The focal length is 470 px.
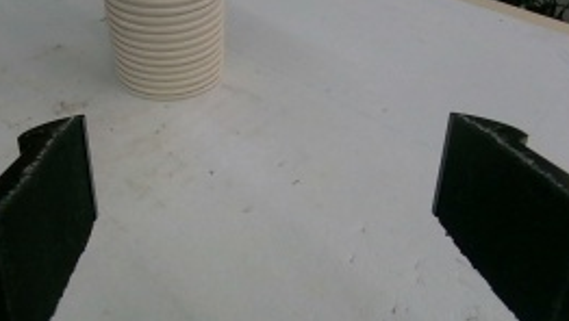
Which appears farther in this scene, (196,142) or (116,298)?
(196,142)

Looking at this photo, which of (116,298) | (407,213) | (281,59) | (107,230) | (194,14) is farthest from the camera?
(281,59)

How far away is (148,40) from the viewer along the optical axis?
0.264 m

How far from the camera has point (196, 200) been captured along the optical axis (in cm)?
23.1

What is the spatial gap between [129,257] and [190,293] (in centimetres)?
3.3

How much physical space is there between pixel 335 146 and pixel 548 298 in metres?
0.196

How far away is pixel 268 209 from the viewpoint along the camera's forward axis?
0.232 metres

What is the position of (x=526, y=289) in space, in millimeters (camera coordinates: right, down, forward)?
(40, 22, 83)

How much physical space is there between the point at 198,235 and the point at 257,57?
0.536 feet

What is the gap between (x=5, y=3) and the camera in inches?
14.54

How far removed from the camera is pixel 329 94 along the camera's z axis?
310 millimetres

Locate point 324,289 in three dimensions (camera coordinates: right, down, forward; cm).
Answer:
(1.6, 5.5, 20.2)

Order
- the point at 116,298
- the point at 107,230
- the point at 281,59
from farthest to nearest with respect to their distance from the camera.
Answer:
the point at 281,59 → the point at 107,230 → the point at 116,298

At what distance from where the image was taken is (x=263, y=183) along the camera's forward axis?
24.5 centimetres

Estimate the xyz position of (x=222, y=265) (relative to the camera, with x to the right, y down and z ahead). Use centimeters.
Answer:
(-2.7, 4.6, 20.5)

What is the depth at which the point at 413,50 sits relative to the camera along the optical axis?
360 millimetres

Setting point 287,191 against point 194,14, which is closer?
point 287,191

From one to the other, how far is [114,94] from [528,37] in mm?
313

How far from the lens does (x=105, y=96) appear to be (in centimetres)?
28.7

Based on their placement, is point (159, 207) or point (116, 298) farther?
point (159, 207)

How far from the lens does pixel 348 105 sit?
0.302 meters

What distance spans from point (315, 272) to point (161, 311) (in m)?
0.068

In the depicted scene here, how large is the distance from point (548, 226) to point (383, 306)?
0.427ft
